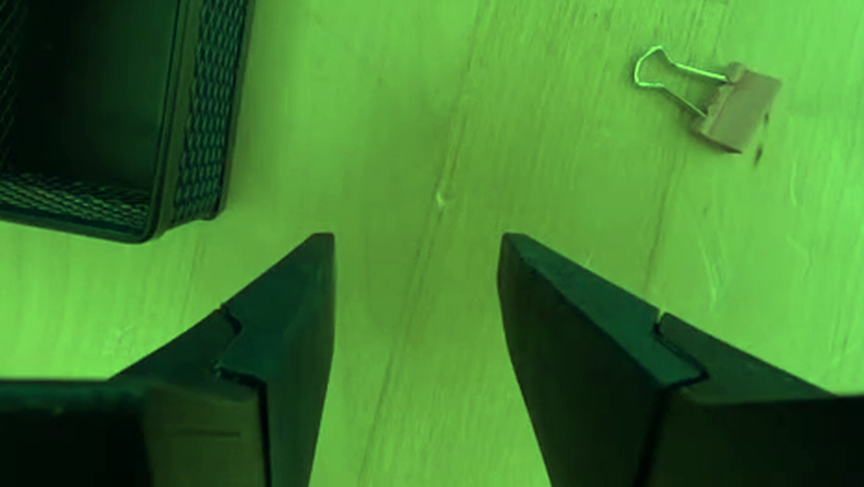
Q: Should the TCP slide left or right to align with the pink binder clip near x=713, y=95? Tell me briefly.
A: Right, no doubt.
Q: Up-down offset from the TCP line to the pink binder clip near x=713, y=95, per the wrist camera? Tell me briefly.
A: Target offset 26 mm up.
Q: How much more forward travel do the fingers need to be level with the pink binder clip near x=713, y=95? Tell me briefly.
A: That'd be 21 mm.
